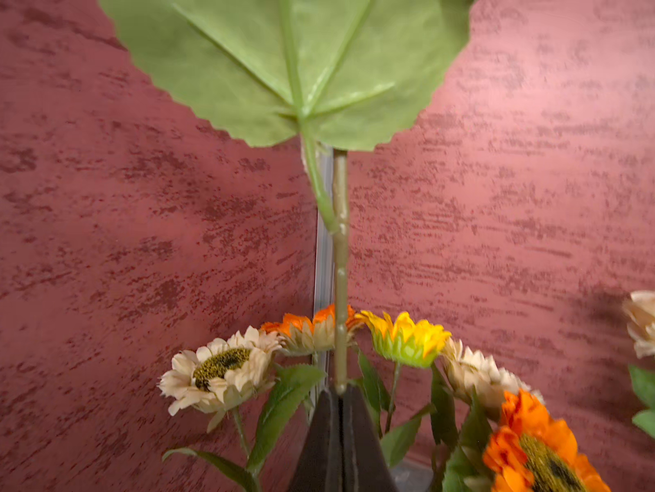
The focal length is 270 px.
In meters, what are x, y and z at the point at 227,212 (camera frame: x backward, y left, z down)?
(-0.277, 0.097, -0.031)

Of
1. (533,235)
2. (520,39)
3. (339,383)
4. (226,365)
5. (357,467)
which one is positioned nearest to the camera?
(357,467)

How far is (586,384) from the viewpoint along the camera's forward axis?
0.440m

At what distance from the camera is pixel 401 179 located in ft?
1.523

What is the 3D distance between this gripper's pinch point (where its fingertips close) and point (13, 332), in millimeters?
167

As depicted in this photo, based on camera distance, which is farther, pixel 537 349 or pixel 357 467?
pixel 537 349

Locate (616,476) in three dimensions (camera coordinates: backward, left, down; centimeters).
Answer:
(-46.1, -50.9, 37.9)

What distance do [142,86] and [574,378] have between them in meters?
0.669

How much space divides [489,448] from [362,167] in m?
0.409

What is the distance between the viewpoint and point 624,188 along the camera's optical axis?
0.356m

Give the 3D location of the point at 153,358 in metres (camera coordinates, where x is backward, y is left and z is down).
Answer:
(-0.222, 0.135, 0.082)

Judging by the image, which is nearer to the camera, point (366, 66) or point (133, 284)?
point (366, 66)

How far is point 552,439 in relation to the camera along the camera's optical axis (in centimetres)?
17.4

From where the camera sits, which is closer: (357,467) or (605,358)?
(357,467)

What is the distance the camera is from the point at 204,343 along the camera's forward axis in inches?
10.81

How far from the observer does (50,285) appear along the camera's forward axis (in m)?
0.155

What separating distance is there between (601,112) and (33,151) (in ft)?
1.831

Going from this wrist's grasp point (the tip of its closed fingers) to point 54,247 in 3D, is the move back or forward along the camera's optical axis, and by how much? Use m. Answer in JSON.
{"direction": "forward", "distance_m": 0.059}

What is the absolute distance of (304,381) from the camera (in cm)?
22.9

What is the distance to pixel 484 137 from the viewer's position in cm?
40.3

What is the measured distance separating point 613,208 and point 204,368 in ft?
1.767

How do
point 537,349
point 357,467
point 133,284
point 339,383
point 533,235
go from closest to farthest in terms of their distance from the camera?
point 357,467 < point 339,383 < point 133,284 < point 533,235 < point 537,349

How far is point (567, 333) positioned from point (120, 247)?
1.948ft

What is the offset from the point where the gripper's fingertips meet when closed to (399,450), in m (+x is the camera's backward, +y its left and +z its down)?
(-0.164, -0.064, 0.131)

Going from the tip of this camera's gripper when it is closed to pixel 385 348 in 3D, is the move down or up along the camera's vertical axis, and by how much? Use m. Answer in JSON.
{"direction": "down", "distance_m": 0.040}

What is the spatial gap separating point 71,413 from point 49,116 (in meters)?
0.158

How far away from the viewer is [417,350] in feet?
0.817
